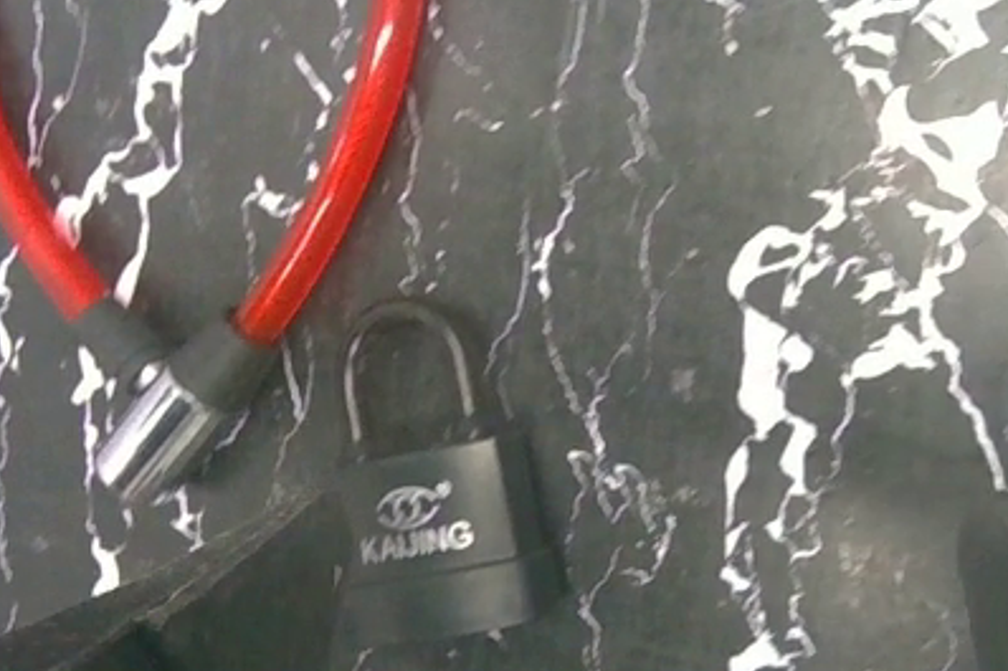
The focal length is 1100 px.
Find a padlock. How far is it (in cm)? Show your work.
Location: (454, 573)
Edges: (341, 476), (528, 457)
Span in pixels = √((528 − 341)² + (476 − 457)²) = 188 px
True span ≈ 4.8 cm
Depth = focal length × true span / span in pixels = 1100 × 4.8 / 188 = 28.1 cm
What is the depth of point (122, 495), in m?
0.31
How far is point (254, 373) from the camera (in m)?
0.30
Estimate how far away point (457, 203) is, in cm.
29.4
